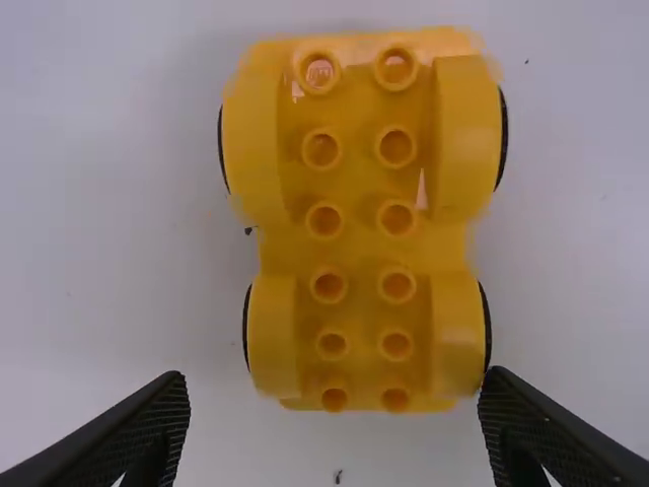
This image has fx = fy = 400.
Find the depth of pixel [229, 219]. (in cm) 11.5 cm.
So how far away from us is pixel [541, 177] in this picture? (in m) 0.106 m.
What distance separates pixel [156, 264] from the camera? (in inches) 4.7 in.
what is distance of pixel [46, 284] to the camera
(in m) 0.125 m.
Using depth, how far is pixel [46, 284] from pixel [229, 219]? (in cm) 6.5 cm.
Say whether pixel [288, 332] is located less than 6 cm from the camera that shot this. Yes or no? No.
